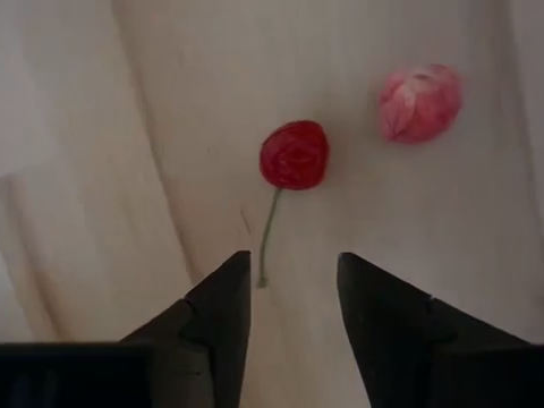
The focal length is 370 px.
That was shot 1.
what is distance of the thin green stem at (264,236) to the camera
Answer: From where the picture was taken, the thin green stem at (264,236) is about 0.152 metres away.
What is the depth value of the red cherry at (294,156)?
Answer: The red cherry at (294,156) lies at roughly 0.129 metres from the camera.
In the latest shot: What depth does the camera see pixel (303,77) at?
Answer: The distance from the camera to pixel (303,77) is 0.139 metres.
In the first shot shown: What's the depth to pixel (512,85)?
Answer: Pixel (512,85) sits 0.130 metres from the camera.
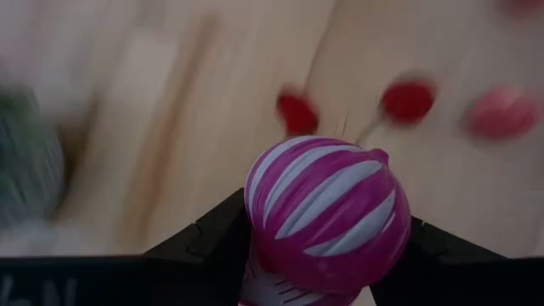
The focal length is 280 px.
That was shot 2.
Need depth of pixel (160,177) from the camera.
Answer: From the viewpoint of this photo, pixel (160,177) is 0.180 metres away.
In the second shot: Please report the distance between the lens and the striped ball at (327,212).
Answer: The camera's distance to the striped ball at (327,212) comes out to 0.064 metres.
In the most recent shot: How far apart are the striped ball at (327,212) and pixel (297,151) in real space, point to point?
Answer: The direct distance between the striped ball at (327,212) and pixel (297,151) works out to 0.019 metres.
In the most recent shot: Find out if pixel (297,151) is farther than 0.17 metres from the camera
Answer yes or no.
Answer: no
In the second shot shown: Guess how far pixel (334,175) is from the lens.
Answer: The photo places pixel (334,175) at a depth of 0.066 metres.
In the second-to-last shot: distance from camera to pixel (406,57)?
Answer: The distance between the lens and pixel (406,57) is 0.133 metres.
